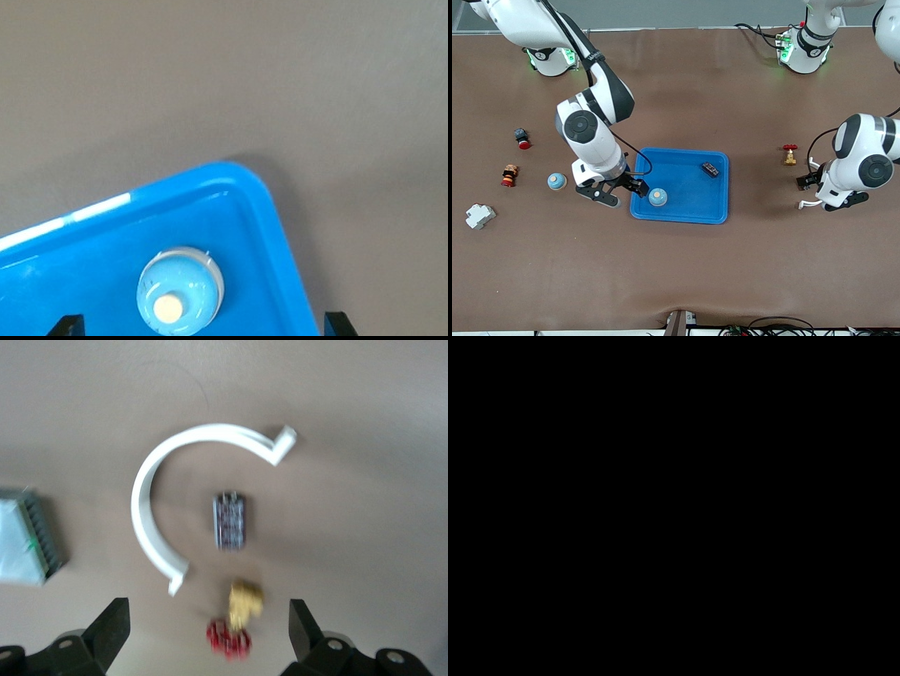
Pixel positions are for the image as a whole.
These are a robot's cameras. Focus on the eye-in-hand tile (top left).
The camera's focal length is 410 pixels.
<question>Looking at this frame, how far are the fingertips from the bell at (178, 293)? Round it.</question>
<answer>12 centimeters away.</answer>
